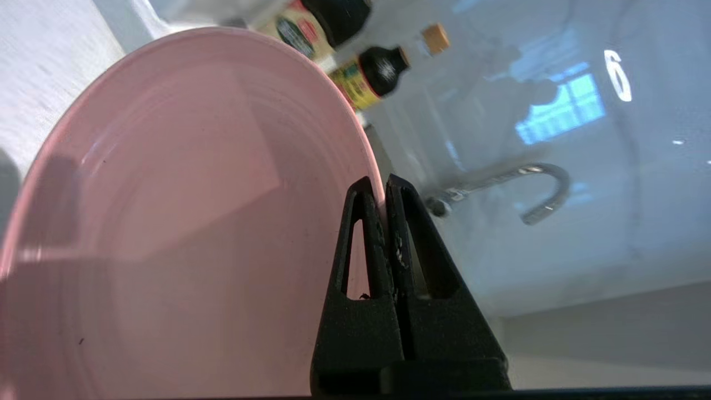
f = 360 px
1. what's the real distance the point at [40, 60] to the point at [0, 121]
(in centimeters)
7.5
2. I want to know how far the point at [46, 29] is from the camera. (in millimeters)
327
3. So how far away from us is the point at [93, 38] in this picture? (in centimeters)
36.2
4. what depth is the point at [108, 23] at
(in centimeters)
38.5
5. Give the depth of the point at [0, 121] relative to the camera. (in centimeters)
27.0
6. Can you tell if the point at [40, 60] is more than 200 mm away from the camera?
yes
